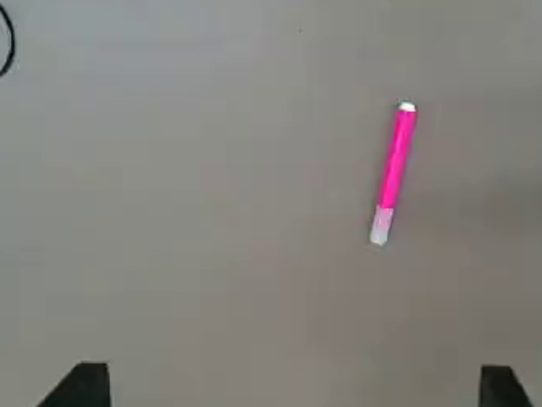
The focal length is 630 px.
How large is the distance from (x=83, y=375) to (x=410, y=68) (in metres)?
0.464

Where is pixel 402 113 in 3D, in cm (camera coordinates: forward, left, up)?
(54.4, -11.7, 8.0)

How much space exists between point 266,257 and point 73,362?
229mm

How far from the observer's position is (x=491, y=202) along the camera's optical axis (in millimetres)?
561

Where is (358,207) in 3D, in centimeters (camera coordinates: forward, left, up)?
(57.9, -8.2, -0.3)

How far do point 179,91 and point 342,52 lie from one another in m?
0.153

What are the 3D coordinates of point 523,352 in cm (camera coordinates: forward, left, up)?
(59.1, -24.4, -14.5)

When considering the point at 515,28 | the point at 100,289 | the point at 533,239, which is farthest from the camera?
the point at 100,289

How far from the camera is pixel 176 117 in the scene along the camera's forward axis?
1.916ft

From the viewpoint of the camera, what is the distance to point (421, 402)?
617 mm

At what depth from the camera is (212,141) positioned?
23.02 inches

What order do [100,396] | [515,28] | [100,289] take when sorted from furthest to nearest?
1. [100,289]
2. [515,28]
3. [100,396]

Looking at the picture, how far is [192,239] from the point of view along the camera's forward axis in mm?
610

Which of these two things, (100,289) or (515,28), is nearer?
(515,28)

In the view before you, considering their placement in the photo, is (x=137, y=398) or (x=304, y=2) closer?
(x=304, y=2)

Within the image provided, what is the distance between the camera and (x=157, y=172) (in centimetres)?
59.9

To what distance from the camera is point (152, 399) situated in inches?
25.82

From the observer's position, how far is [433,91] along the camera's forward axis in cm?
54.6

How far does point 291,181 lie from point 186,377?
0.227m

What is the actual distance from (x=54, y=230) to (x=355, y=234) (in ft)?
0.953

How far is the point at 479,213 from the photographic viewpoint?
0.565 m

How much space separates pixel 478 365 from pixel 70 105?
460 millimetres

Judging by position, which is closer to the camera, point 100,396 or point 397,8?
point 100,396
